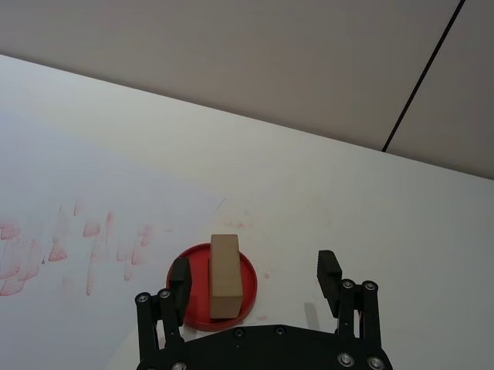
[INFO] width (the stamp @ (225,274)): 1.9cm
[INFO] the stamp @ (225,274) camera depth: 18.9cm
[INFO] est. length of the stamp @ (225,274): 5.3cm
